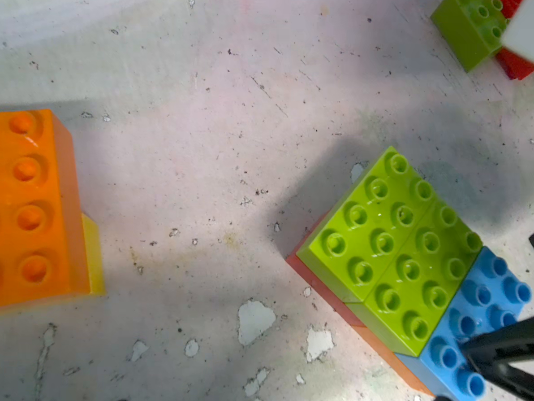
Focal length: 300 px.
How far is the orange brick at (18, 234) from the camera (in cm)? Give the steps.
True span ≈ 6.1 cm
Endpoints: (11, 112), (23, 301)
Apparent span = √((23 - 11)² + (301 - 112)²) = 189 px
Depth = focal length × true span / apparent span = 300 × 6.1 / 189 = 9.7 cm
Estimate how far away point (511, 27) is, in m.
0.067
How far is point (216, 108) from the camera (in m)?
0.166
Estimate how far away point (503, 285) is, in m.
0.139
